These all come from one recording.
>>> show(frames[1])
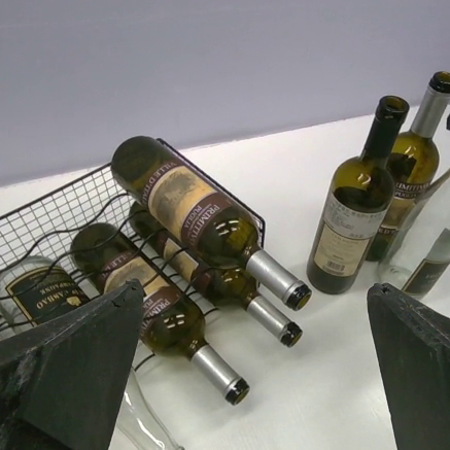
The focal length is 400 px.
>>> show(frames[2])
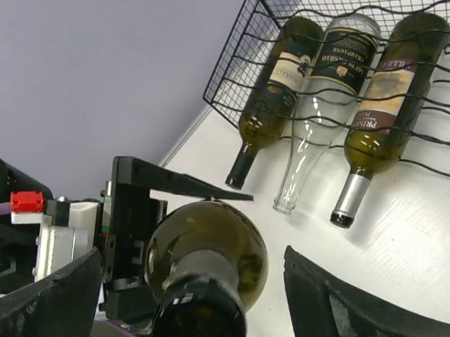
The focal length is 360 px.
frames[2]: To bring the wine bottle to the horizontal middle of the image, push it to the left.
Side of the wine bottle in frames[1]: right.
